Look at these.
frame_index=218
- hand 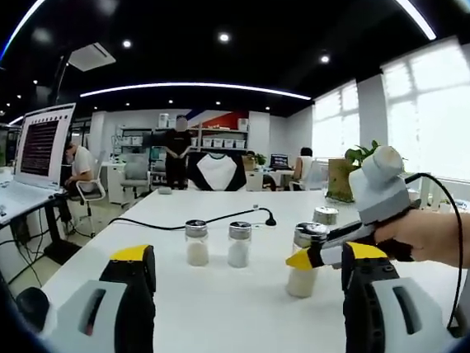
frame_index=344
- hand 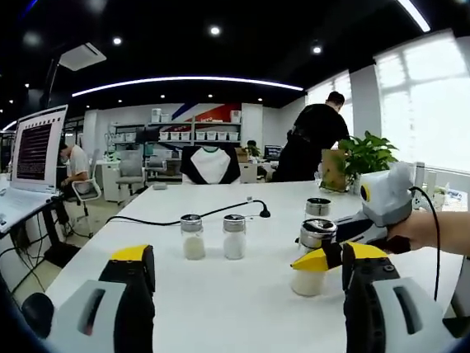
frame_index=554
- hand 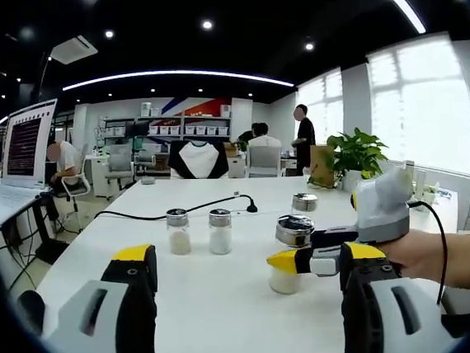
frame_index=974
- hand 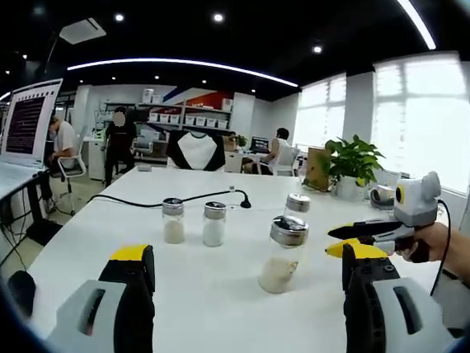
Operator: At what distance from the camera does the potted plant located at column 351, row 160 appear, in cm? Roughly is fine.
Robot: 73 centimetres, roughly.
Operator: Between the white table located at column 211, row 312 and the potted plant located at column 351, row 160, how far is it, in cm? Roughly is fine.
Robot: They're about 87 centimetres apart.
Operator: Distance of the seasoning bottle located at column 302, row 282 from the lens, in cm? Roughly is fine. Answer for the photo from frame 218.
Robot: Somewhere near 21 centimetres.
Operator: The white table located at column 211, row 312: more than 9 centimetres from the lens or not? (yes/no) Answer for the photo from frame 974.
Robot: Yes
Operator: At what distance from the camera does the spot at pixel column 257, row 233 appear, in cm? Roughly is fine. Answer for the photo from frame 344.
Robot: Its depth is about 45 centimetres.
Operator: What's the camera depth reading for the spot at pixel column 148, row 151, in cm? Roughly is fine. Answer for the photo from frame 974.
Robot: Its depth is about 354 centimetres.
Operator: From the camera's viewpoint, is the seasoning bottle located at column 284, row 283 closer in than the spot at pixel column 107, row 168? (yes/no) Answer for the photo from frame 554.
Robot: Yes
